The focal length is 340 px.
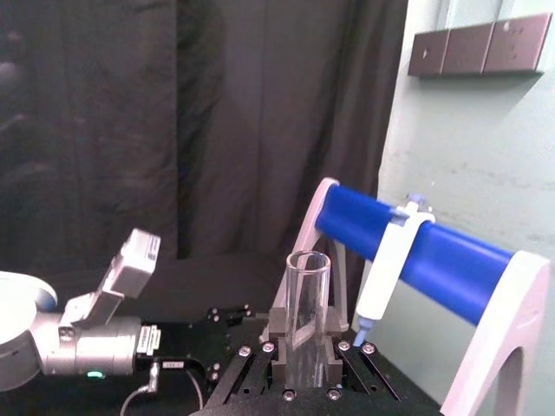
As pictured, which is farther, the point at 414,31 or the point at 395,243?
the point at 414,31

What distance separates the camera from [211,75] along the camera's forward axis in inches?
27.54

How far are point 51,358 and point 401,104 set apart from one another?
0.831 m

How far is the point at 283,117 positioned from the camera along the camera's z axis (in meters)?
0.785

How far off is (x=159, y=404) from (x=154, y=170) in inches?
17.51

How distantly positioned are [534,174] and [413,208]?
1.383 ft

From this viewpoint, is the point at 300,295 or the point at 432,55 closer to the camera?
the point at 300,295

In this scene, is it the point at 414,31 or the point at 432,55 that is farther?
the point at 414,31

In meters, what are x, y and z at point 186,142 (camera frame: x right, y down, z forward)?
(-0.191, -0.140, 0.724)

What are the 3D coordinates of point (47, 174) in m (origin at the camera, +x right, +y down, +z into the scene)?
(-0.432, -0.064, 0.636)

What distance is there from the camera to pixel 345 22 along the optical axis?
2.452ft

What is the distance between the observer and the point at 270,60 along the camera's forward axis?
730mm

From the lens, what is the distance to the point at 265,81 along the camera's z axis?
744mm

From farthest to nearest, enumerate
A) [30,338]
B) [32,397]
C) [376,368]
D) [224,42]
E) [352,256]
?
[352,256]
[224,42]
[32,397]
[30,338]
[376,368]

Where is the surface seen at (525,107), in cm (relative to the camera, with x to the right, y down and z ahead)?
(44.8, -18.4, 61.0)

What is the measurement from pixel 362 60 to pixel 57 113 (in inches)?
24.97

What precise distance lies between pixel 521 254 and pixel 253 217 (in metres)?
0.638

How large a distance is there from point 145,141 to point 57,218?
231 mm

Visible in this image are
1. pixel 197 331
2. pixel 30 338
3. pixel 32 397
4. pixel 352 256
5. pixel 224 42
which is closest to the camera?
pixel 30 338

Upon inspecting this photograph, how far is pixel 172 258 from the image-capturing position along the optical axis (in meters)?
0.801

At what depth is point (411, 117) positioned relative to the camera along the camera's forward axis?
0.813 m

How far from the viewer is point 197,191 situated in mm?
776

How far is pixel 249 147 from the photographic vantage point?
0.786 metres
